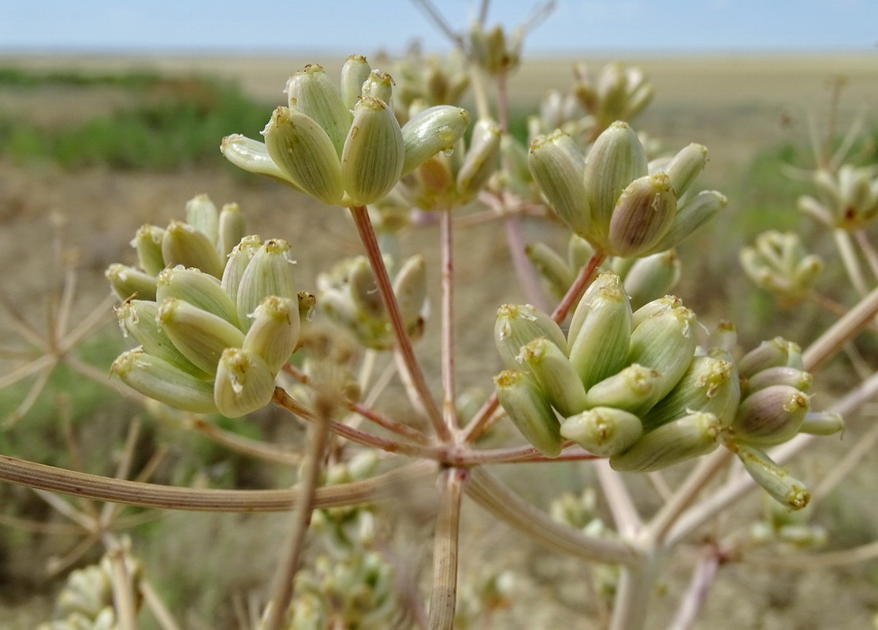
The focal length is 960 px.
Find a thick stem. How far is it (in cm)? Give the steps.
Position in the image: (398, 321)
Endpoints: (355, 205), (444, 439)
Apparent size = sqrt((444 - 355)^2 + (439 - 205)^2) = 250 px
Real size: about 2.3 cm
Distance = focal length * real size / apparent size = 960 * 2.3 / 250 = 8.8 cm
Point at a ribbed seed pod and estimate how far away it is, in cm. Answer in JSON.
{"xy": [600, 331], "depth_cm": 7.7}
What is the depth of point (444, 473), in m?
0.090
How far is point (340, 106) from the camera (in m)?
0.085
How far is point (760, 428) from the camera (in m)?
0.084
